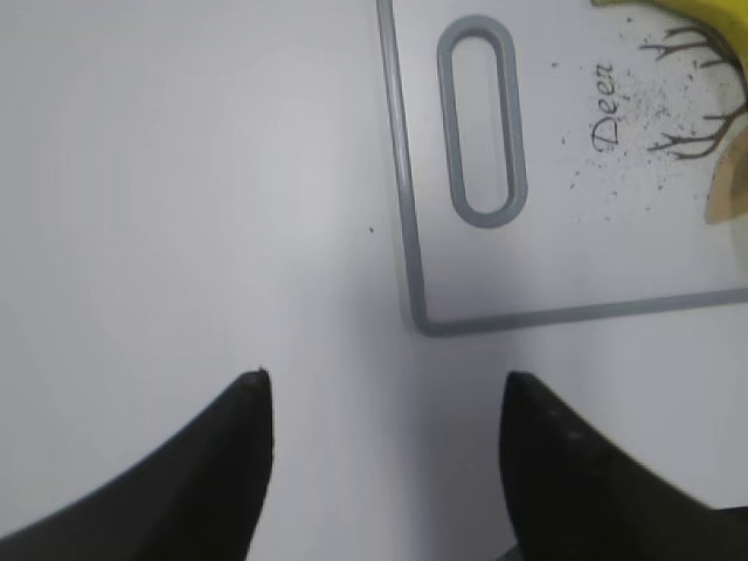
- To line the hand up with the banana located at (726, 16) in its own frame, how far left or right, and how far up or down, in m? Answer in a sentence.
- To line the gripper up with the banana located at (726, 16) in its own frame, it should move 0.164 m to the right and 0.086 m up.
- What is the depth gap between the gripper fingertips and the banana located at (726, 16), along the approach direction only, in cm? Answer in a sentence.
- Along the gripper's pointing direction, the banana located at (726, 16) lies ahead of the fingertips by 20.1 cm.
